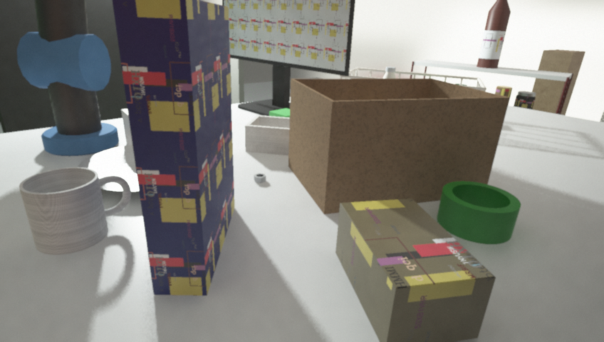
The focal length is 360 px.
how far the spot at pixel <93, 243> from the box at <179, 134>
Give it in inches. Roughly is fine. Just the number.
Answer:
9
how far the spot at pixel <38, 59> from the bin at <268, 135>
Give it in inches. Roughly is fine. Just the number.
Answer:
17
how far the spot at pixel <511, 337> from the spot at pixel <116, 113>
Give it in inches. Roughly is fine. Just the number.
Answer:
85
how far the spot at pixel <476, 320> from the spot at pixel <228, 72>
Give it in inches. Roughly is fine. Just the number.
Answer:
15
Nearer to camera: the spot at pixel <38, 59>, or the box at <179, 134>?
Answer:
box at <179, 134>
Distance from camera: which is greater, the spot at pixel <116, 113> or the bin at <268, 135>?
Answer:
spot at pixel <116, 113>
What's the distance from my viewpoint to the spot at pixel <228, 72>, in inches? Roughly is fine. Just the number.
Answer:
18
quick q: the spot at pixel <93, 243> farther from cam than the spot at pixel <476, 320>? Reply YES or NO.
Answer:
YES
